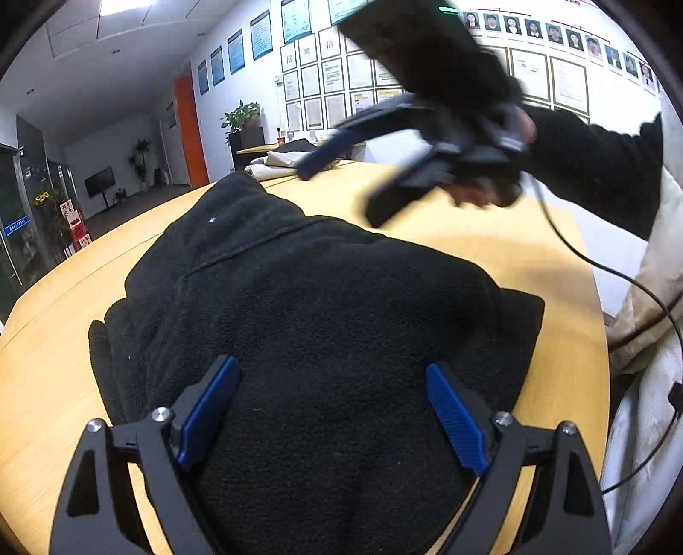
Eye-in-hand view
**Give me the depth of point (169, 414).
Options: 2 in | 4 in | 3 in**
3 in

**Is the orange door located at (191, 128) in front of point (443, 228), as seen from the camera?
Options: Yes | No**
No

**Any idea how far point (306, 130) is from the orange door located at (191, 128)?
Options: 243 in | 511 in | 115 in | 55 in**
115 in

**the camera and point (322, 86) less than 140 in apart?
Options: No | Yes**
Yes

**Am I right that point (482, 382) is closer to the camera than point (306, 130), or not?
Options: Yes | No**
Yes

